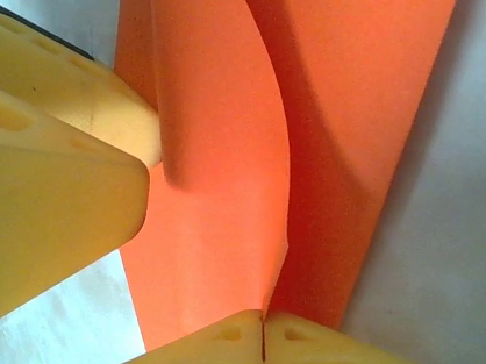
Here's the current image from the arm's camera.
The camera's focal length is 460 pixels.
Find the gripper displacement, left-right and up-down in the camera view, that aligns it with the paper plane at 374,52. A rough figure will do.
19 mm right, 55 mm up.
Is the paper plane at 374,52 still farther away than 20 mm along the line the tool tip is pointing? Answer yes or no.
No.
